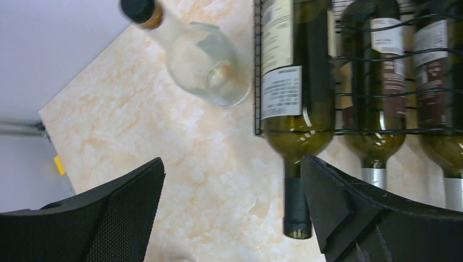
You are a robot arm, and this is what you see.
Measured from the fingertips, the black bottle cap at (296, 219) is 12 centimetres away.
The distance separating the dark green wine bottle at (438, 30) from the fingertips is 31 centimetres.
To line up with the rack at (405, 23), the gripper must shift right.
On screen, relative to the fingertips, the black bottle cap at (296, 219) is lower.
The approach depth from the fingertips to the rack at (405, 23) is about 22 centimetres.
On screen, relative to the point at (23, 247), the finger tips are higher.
